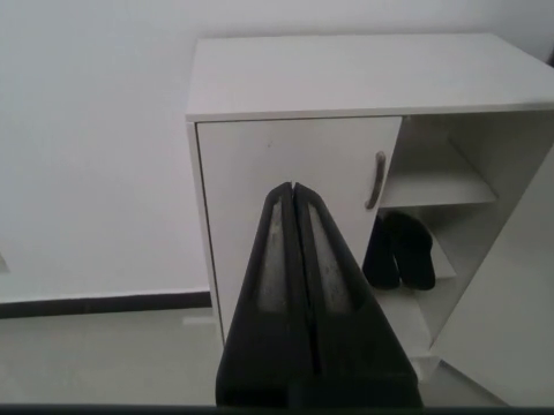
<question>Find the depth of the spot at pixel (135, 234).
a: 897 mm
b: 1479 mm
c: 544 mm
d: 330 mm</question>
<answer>a</answer>
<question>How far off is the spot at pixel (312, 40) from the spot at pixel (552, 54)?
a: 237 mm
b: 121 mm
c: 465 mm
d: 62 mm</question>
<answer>c</answer>
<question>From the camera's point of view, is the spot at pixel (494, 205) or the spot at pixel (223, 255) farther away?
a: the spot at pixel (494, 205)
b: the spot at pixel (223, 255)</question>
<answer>a</answer>
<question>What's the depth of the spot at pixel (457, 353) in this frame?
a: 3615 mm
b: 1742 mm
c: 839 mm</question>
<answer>c</answer>
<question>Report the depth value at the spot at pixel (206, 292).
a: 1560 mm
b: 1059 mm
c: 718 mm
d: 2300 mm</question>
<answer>b</answer>
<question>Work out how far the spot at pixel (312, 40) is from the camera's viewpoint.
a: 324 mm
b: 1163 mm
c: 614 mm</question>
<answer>c</answer>
